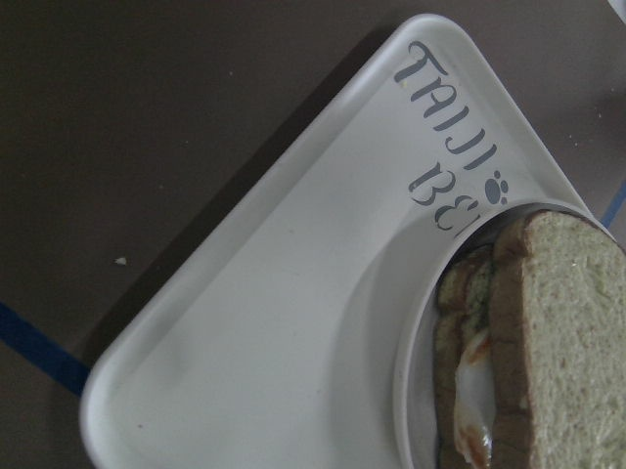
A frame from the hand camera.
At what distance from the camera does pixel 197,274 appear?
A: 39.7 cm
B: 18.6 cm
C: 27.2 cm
B: 18.6 cm
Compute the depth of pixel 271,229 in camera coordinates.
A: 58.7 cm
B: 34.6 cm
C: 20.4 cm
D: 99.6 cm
C: 20.4 cm
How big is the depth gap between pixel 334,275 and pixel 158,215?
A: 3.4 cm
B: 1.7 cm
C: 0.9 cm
A: 3.4 cm
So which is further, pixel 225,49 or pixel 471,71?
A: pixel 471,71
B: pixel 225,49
A: pixel 471,71
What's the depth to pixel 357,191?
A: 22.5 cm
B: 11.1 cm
A: 22.5 cm
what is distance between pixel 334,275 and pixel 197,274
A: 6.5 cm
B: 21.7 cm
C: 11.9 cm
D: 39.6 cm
A: 6.5 cm
